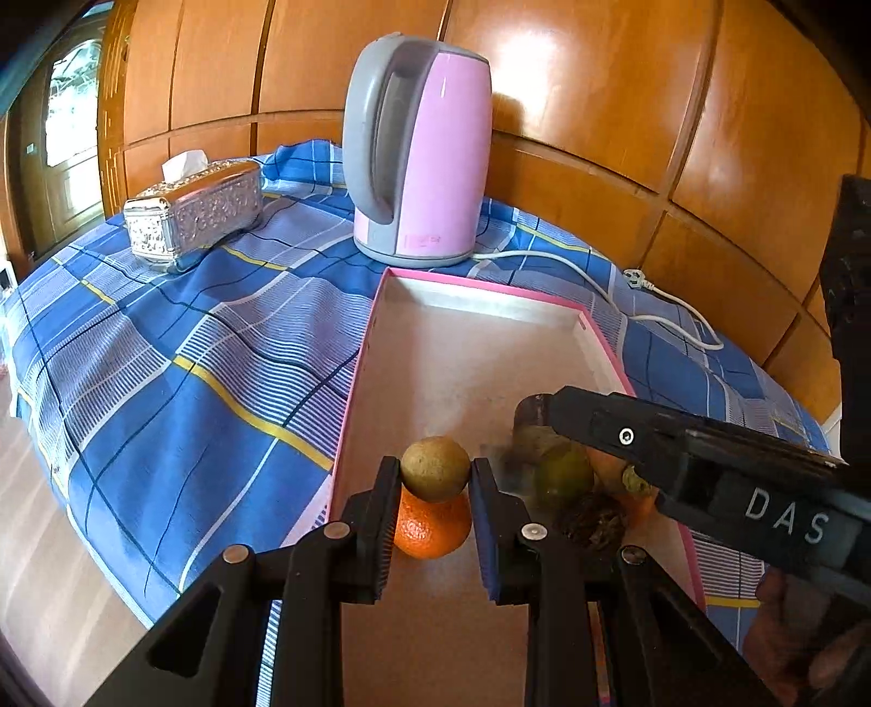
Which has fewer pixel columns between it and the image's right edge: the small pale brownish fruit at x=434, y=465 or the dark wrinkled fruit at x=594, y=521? The dark wrinkled fruit
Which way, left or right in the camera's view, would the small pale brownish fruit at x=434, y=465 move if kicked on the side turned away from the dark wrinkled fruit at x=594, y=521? Right
